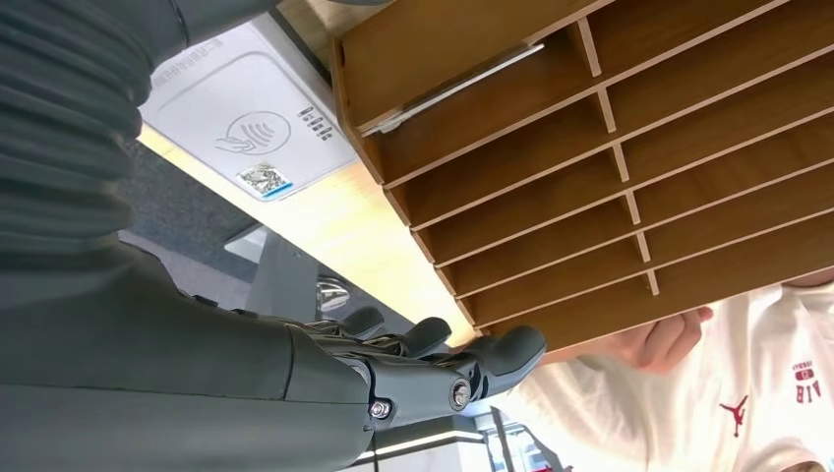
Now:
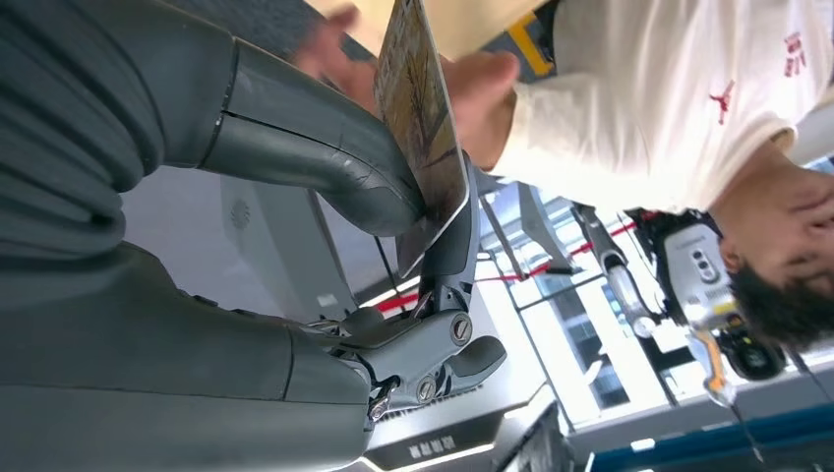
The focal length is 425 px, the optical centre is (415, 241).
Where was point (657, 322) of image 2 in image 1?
out of view
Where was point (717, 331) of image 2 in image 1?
out of view
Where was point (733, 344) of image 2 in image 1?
out of view
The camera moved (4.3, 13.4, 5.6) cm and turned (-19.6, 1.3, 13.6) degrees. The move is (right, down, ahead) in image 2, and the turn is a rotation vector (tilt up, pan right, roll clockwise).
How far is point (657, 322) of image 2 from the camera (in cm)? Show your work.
Match in image 1: out of view, so can't triangulate
Depth ≈ 168.6 cm
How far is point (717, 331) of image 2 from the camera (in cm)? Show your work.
Match in image 1: out of view, so can't triangulate
Depth ≈ 157.4 cm
